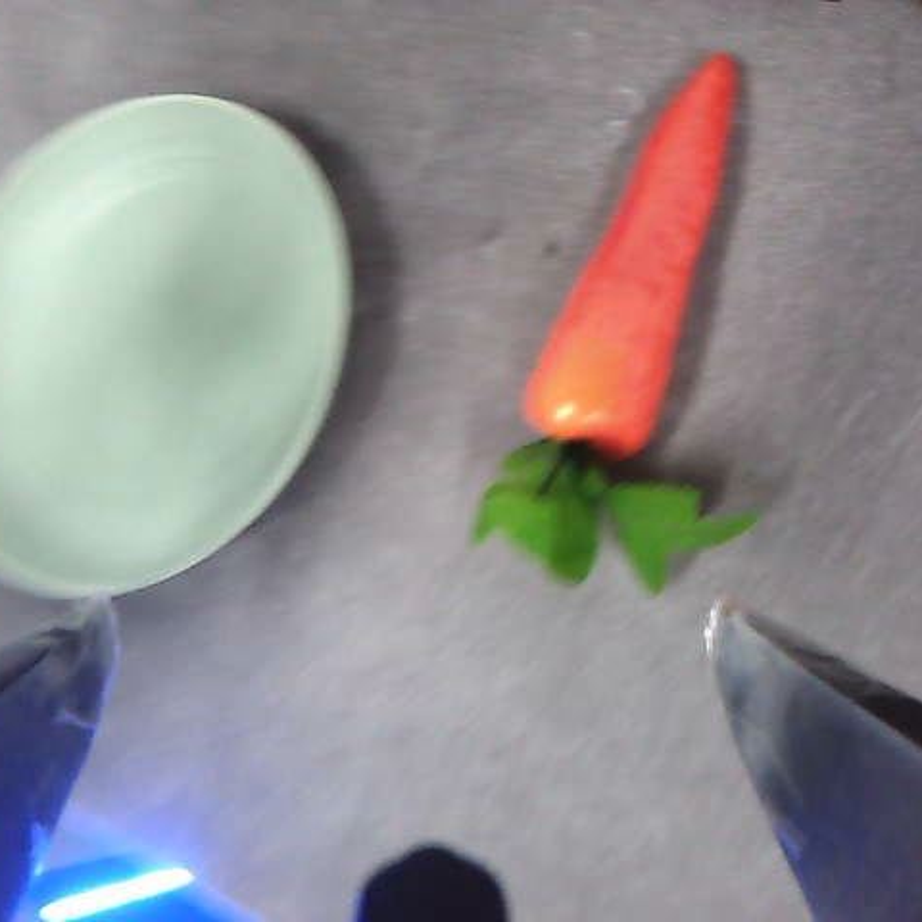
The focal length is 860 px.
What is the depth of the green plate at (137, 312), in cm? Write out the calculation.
True span ~ 20.2 cm
Edge pixels: (133, 100), (133, 588)
Span in the image = 588 - 100 = 488 px
Distance = focal length * true span / span in the image = 860 * 20.2 / 488 = 35.6 cm
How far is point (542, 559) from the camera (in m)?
0.26
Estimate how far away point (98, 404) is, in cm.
37.2
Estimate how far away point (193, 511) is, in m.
0.34
